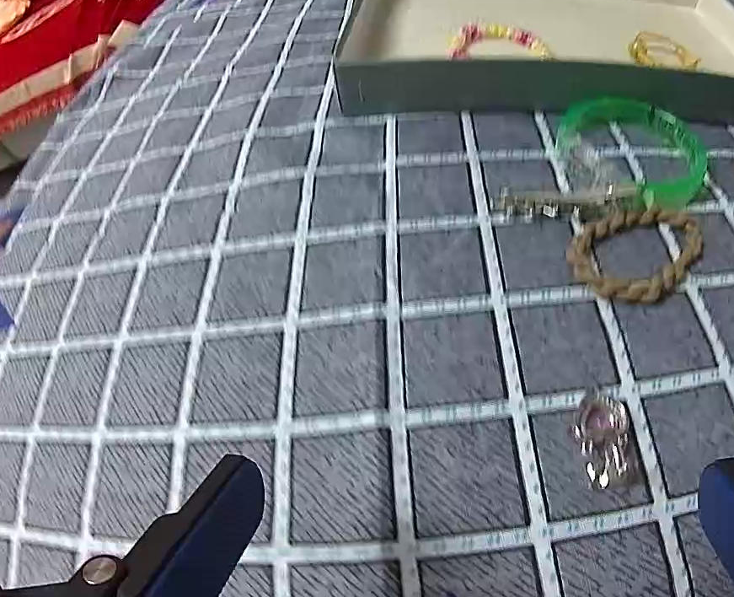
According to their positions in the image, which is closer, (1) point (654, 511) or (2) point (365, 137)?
(1) point (654, 511)

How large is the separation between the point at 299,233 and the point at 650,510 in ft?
0.568

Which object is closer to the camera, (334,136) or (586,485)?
(586,485)

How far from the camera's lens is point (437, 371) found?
0.569 feet

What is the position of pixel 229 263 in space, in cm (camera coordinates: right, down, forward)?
(-6.0, -1.5, 22.0)

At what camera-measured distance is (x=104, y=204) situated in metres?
0.266

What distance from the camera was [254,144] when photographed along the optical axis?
0.273 meters

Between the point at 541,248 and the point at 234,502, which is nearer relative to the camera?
the point at 234,502

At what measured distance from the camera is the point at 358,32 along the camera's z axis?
29.5 cm

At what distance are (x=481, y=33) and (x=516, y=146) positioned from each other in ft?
0.400

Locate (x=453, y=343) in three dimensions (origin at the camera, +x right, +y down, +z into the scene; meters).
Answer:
(0.030, 0.016, 0.179)

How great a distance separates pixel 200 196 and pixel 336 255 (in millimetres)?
90

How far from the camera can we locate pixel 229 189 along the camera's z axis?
0.826ft

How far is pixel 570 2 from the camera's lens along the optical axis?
352mm

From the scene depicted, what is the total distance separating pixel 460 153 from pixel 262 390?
0.144 metres

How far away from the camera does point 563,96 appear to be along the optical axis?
0.244 meters

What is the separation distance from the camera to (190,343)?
19.8cm

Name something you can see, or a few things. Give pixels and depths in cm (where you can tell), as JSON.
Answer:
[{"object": "shallow cream-lined tray", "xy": [556, 88], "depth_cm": 24.1}, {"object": "pink-yellow bead bracelet", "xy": [496, 31]}, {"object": "gold bracelet", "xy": [661, 50]}, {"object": "green bangle", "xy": [631, 147]}, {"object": "tan braided bracelet", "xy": [634, 253]}]
